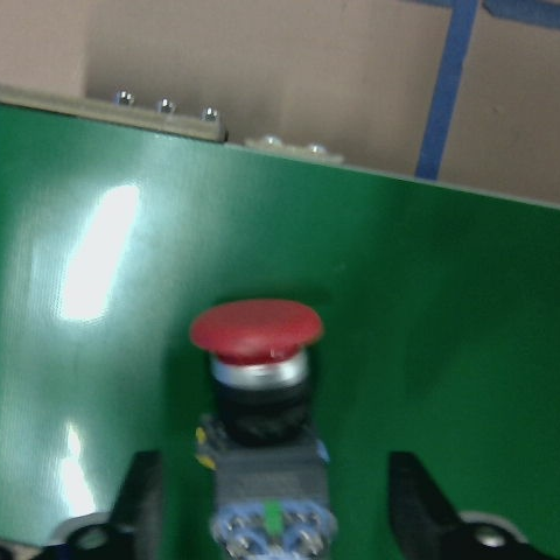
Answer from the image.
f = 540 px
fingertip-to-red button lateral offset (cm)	left: 0.8
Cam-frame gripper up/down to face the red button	up
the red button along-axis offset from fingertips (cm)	1.1
